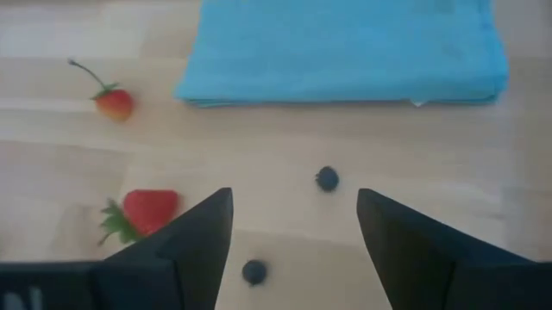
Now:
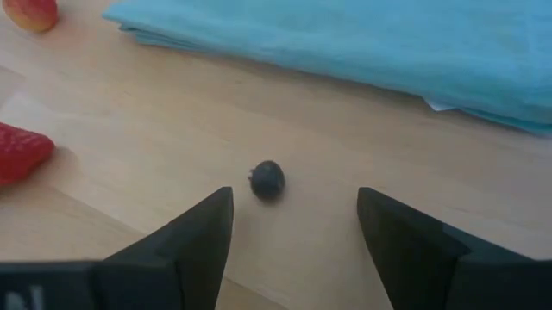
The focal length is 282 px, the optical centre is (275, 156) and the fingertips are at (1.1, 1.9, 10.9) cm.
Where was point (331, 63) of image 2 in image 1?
[341, 92]
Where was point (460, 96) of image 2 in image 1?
[431, 93]
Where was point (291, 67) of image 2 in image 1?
[313, 100]
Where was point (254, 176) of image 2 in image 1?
[320, 177]
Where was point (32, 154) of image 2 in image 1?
[169, 205]
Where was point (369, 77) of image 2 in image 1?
[368, 96]
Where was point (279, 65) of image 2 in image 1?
[304, 101]
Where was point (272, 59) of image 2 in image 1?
[298, 98]
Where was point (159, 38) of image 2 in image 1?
[213, 101]
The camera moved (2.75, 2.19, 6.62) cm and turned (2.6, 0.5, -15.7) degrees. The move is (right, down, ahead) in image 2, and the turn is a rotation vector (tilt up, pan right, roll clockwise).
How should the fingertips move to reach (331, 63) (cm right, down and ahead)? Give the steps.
Same point in image 1: (341, 92)
Lens distortion: small
Without the rotation = (341, 92) rotated by (-2.6, -0.5, 15.7) degrees = (351, 125)
Shift in y = 125 - 63 = 62 px
Pixels from centre = 125 - 156 = -31 px
Depth = (focal length * move down - pixels from centre * move ahead) / shift = (282 * 2.19 - (-31) * 6.62) / 62 = (617.58 - (-205.22)) / 62 = 822.8 / 62 = 13.3 cm
Right of the camera = (x - centre x) * depth / focal length = (331 - 275) * 13.3 / 282 = 2.6 cm
Down from the camera = (y - centre y) * depth / focal length = (63 - 156) * 13.3 / 282 = -4.4 cm
From the fingertips = (right, down, depth) - fingertips = (2.6, -4.4, 13.3) - (1.1, 1.9, 10.9) = (1.5, -6.3, 2.4) cm
Between the fingers? no
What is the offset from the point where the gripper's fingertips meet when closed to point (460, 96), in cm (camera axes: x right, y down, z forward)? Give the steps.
Same point in image 1: (431, 93)
Lens distortion: small
Without the rotation = (431, 93) rotated by (-2.6, -0.5, 15.7) degrees = (436, 150)
Shift in y = 150 - 96 = 54 px
Pixels from centre = 150 - 156 = -6 px
Depth = (focal length * move down - pixels from centre * move ahead) / shift = (282 * 2.19 - (-6) * 6.62) / 54 = (617.58 - (-39.72)) / 54 = 657.3 / 54 = 12.2 cm
Right of the camera = (x - centre x) * depth / focal length = (460 - 275) * 12.2 / 282 = 8.0 cm
Down from the camera = (y - centre y) * depth / focal length = (96 - 156) * 12.2 / 282 = -2.6 cm
From the fingertips = (right, down, depth) - fingertips = (8.0, -2.6, 12.2) - (1.1, 1.9, 10.9) = (6.9, -4.5, 1.3) cm
Between the fingers? no
